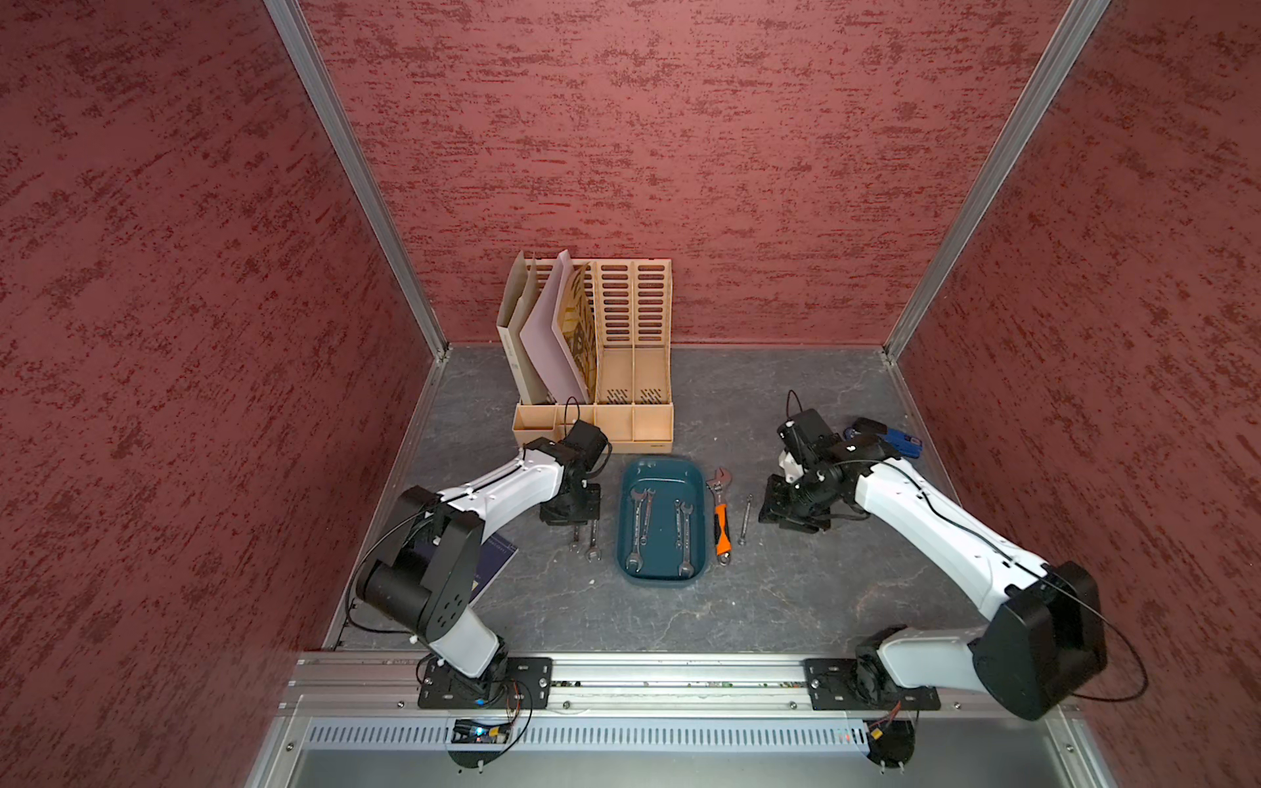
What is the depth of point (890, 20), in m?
0.73
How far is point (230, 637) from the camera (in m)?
0.64
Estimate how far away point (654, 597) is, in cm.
84.2
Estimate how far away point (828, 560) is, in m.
0.89
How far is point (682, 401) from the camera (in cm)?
112.4
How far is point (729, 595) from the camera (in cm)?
84.4
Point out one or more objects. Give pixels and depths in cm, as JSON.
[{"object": "orange handled adjustable wrench", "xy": [724, 543], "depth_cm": 89.6}, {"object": "small steel combination wrench", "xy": [741, 541], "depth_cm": 90.6}, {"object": "aluminium front rail frame", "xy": [602, 722], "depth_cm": 74.5}, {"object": "beige cardboard folder", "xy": [511, 318], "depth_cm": 85.3}, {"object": "pink paper folder", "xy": [539, 335], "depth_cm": 90.9}, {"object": "yellow patterned book", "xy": [575, 282], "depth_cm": 98.7}]
